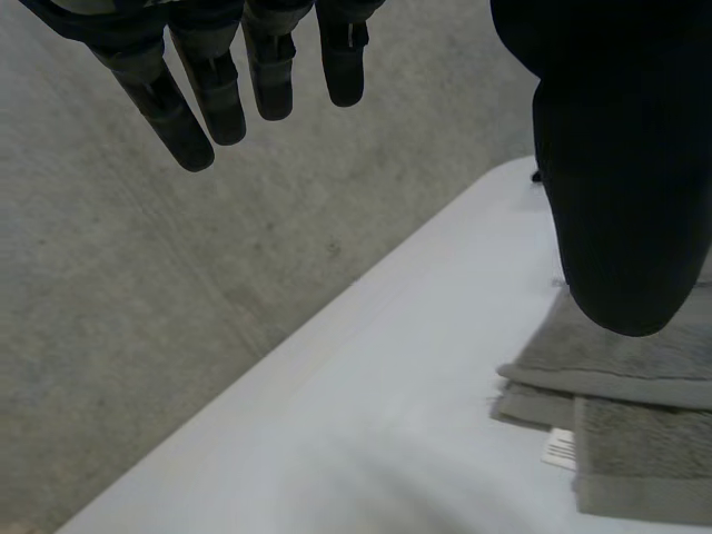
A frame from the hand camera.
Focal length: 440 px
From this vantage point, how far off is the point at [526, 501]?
27.3 cm
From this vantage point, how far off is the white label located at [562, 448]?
29.1 cm
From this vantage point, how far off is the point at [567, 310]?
40.2 cm
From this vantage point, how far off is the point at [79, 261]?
57.3 cm
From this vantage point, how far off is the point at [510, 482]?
29.1 cm
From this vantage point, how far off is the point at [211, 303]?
66.6 cm
